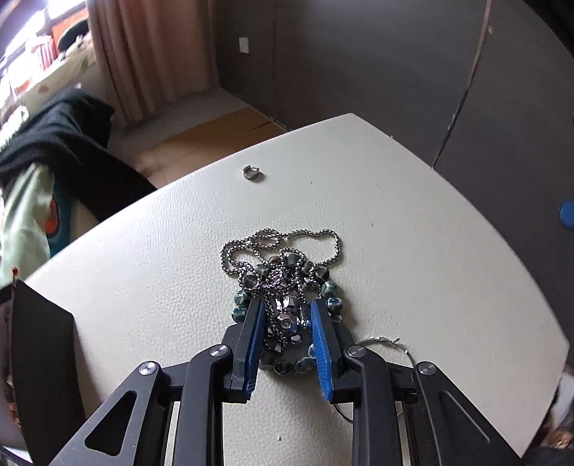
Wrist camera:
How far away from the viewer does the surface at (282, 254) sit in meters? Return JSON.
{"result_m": 0.142}
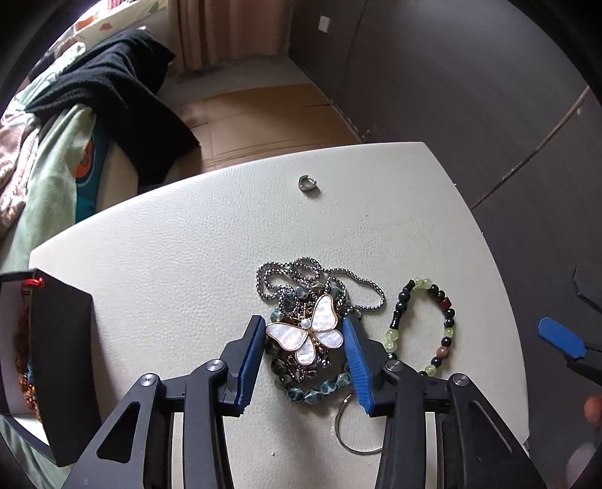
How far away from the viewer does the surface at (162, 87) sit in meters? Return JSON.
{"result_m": 0.846}
